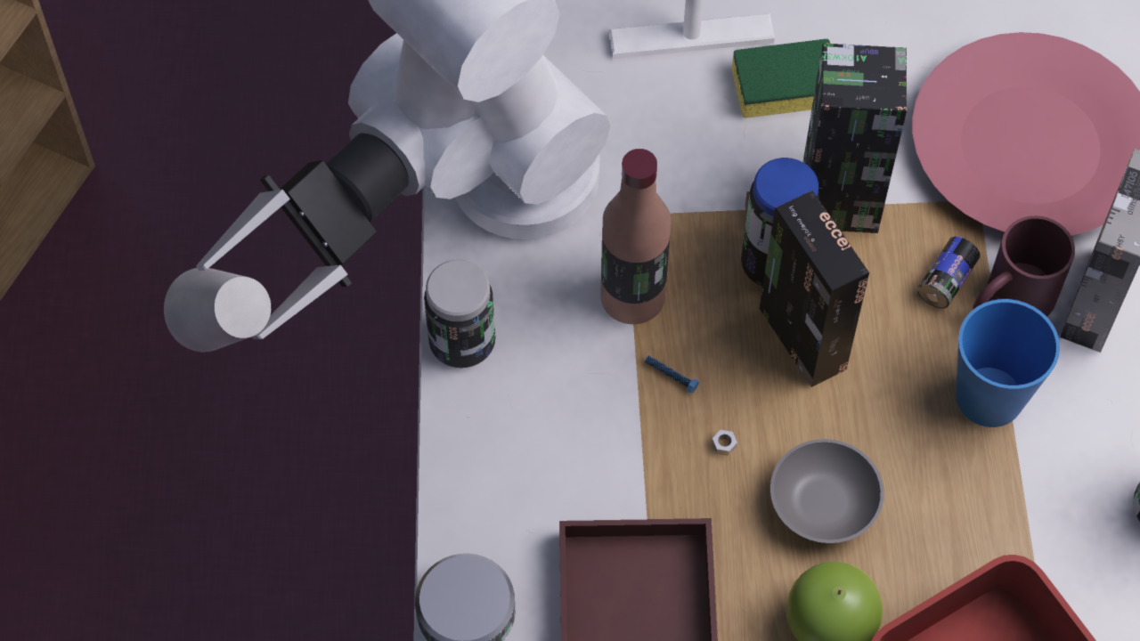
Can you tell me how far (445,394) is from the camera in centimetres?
208.3

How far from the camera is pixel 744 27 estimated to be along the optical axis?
226.0cm

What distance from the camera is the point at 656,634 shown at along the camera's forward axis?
1.97m

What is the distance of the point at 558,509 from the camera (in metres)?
2.03

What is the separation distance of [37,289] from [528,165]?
4.060 feet

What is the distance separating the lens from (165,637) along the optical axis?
2842 mm

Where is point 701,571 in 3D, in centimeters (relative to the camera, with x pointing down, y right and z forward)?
(21.8, 11.4, 199.9)

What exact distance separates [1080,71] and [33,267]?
1499 mm

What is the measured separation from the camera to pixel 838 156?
6.721ft

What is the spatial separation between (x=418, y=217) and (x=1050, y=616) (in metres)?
1.39

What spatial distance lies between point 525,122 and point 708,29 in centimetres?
31.8

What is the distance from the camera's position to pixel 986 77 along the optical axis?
2.23 metres

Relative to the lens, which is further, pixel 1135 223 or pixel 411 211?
pixel 411 211

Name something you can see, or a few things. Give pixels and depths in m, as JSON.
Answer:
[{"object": "sponge", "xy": [777, 77], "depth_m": 2.210}, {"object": "bottle", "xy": [635, 243], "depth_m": 1.991}]

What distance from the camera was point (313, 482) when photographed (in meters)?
2.94

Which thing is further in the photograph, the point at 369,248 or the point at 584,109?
the point at 369,248

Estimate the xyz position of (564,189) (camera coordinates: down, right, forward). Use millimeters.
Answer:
(-121, -5, 2125)

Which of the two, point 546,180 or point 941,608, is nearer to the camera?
point 941,608
